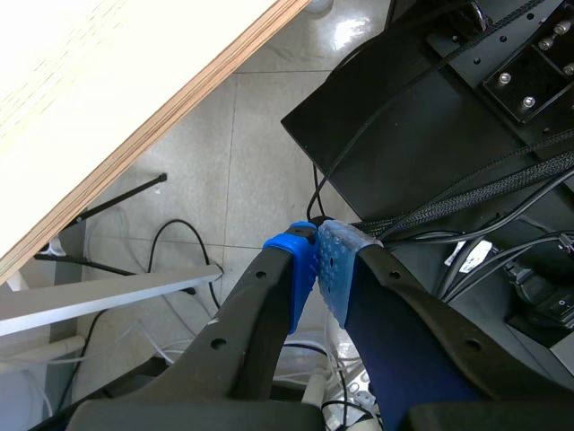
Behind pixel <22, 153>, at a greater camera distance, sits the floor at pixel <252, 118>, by 774 mm.
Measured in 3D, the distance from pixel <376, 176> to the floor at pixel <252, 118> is 664 mm.
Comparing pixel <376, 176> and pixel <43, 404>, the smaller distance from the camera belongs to pixel <376, 176>.
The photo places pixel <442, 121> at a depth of 336 mm.
